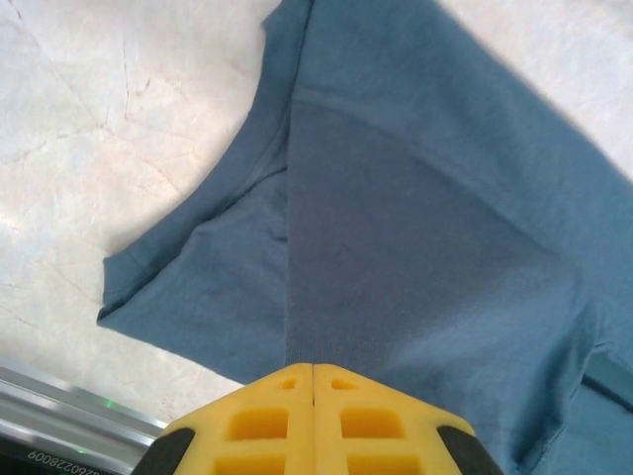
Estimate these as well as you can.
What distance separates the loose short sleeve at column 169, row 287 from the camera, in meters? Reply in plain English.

Along the camera's viewing axis, the loose short sleeve at column 169, row 287 is 0.227m out.

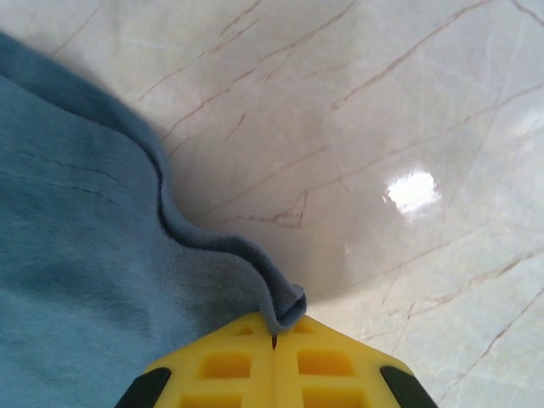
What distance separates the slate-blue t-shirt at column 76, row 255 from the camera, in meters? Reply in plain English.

Along the camera's viewing axis, the slate-blue t-shirt at column 76, row 255 is 0.090m out.

